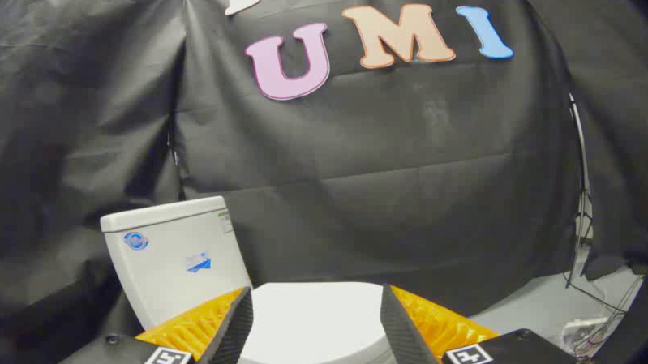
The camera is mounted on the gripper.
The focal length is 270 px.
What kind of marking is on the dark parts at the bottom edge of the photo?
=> Black-and-white square codes
Give the depth of the point at (259, 145) relative to the camera. Roughly is fine. Tell me briefly.
=> Somewhere near 871 mm.
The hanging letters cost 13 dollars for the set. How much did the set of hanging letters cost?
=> The set of hanging letters cost 13 dollars.
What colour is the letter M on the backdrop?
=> Orange-tan
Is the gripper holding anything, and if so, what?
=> Nothing clearly held
The white tank at (174, 264) nearer to the lens than the black cloth wall at (413, 164)? Reply YES or NO.
=> YES
